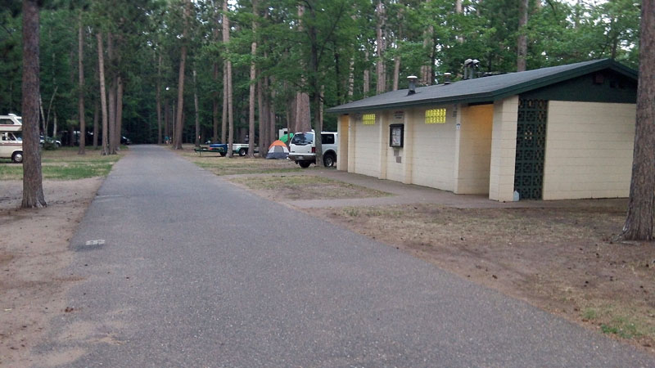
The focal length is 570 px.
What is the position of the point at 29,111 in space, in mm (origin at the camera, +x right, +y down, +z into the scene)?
(-6680, -1622, 12812)

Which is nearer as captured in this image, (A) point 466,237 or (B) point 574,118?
(A) point 466,237

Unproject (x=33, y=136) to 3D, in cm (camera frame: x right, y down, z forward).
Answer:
(-667, -109, 1298)

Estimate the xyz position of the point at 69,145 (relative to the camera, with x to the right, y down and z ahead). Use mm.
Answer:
(-28417, -4188, 62969)

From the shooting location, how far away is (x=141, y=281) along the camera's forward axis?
670 centimetres

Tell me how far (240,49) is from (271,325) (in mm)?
36983

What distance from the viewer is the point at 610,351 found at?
4.60 metres

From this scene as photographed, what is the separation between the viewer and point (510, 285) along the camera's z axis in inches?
261

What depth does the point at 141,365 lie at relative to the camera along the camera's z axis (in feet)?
14.1

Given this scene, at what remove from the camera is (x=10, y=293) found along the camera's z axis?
627 cm

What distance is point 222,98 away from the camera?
62219 mm

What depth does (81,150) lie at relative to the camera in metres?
44.7

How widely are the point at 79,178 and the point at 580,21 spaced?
80.6ft

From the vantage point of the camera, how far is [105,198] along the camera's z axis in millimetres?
15359

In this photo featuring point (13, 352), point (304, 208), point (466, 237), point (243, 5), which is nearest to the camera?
point (13, 352)

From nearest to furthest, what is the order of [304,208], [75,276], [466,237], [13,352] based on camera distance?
[13,352] < [75,276] < [466,237] < [304,208]

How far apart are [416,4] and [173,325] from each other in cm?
4410

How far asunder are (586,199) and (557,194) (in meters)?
0.93

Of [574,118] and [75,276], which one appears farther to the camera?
[574,118]

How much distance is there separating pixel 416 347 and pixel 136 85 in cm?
5677

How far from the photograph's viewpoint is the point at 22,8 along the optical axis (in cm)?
1407

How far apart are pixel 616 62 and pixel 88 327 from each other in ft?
47.0

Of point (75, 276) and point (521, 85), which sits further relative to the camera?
point (521, 85)
